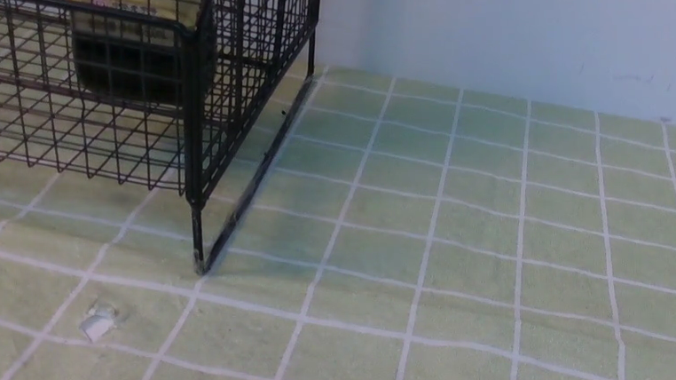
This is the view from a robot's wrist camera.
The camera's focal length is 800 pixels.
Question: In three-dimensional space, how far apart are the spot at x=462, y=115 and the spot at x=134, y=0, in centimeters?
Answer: About 24.2 cm, straight-line.

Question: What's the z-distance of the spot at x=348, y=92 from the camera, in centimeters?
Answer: It's about 56.5 cm away.

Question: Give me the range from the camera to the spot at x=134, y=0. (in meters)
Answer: 0.407 m or so.

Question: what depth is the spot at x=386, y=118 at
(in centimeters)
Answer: The spot at x=386, y=118 sits about 54.2 cm away.

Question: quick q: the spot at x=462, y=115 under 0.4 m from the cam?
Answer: no

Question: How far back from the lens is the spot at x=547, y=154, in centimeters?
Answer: Approximately 52.9 cm.

